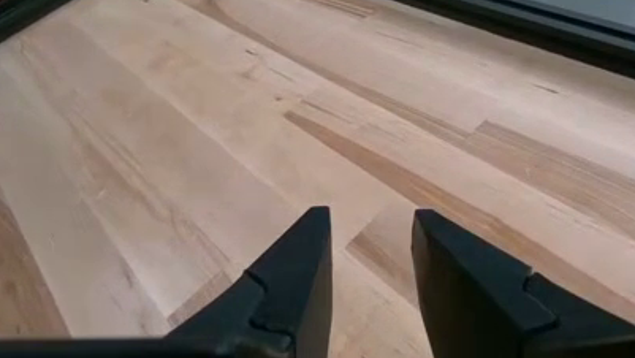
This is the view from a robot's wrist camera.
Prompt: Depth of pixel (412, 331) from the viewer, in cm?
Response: 23.5 cm.

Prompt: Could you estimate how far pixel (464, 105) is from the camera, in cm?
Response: 31.4 cm.

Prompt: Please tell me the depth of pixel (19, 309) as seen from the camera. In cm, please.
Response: 31.1 cm.

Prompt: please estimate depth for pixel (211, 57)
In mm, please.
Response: 432 mm.

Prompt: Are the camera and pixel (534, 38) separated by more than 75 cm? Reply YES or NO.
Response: NO.

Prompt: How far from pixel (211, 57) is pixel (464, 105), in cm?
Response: 22.4 cm.

